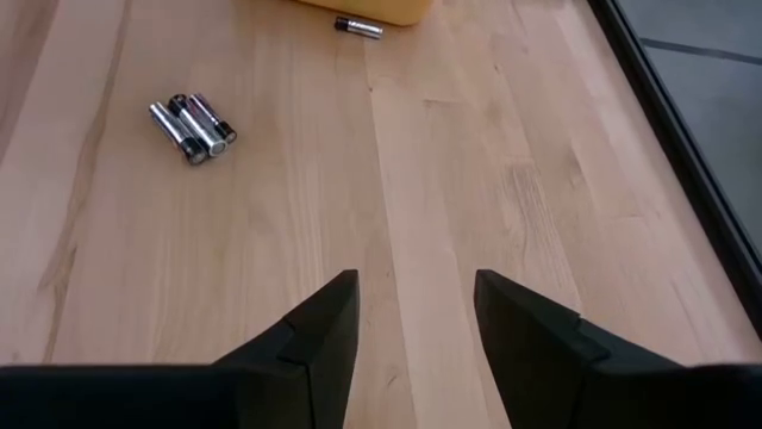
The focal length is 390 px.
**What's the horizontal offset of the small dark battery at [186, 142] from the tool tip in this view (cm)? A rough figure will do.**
14 cm to the left.

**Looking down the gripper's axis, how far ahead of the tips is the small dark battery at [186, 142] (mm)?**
About 157 mm.

